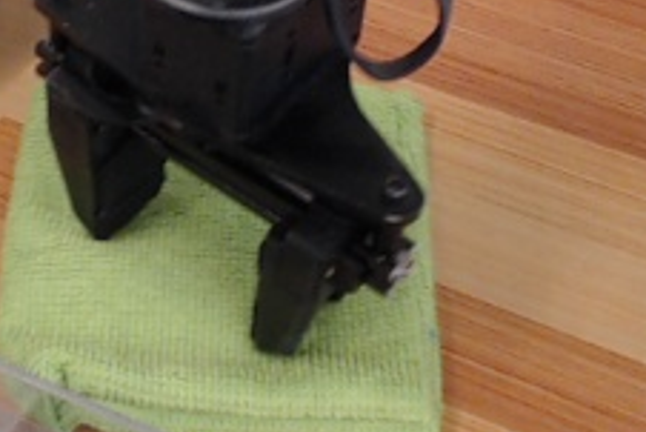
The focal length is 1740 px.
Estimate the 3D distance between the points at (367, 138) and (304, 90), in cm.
1.9
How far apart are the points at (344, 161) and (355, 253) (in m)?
0.021
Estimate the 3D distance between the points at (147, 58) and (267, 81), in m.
0.027
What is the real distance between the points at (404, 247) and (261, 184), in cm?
3.4
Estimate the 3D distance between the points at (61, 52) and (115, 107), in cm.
1.9
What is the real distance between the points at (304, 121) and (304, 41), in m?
0.018
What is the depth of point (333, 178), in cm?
36.0
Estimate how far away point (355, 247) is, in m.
0.371
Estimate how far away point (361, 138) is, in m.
0.368
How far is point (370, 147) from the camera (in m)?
0.366
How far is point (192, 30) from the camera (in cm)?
35.0
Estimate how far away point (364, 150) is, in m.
0.366
